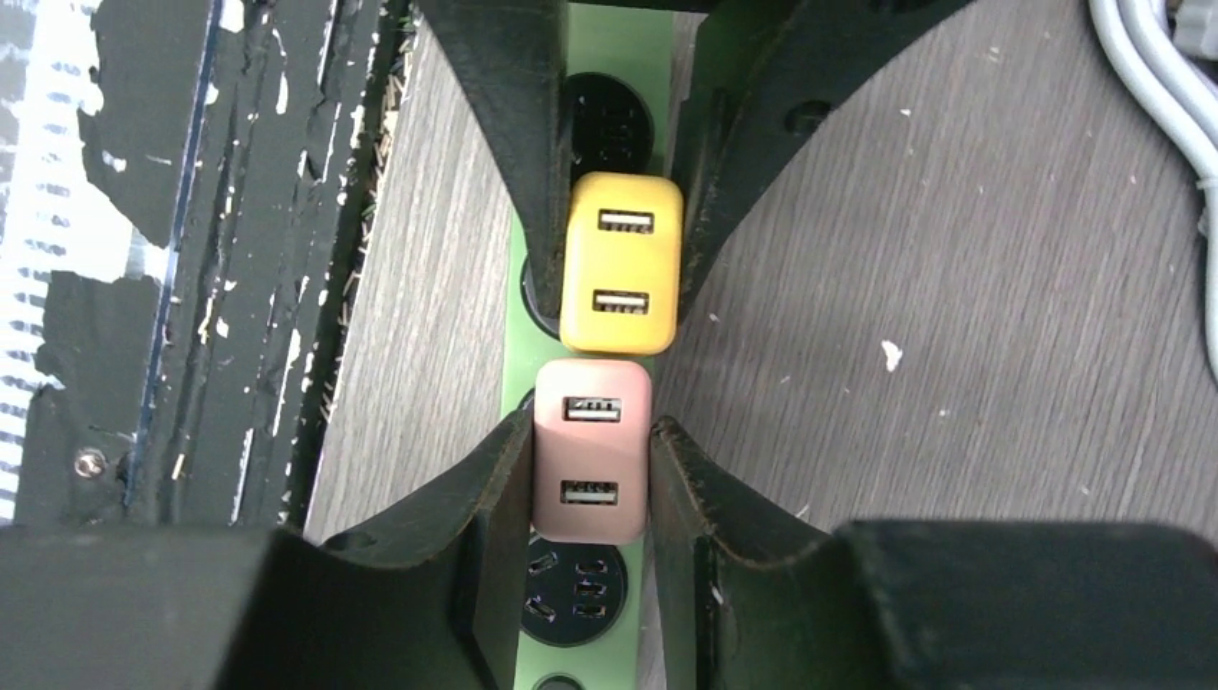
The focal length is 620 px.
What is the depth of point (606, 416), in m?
0.135
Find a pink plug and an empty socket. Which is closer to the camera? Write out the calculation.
Pink plug: at (592, 450), depth ≈ 13.4 cm
Empty socket: at (575, 592), depth ≈ 17.9 cm
Comparison: 13.4 < 17.9
Closer: pink plug
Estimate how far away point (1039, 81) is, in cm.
20.5
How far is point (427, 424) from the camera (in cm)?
22.9
